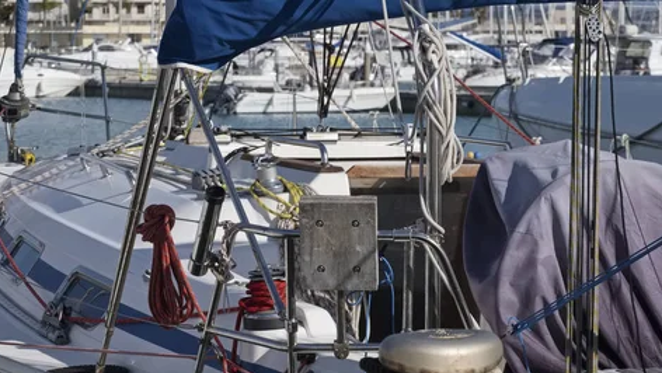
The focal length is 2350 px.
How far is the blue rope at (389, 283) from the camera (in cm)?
1092.9
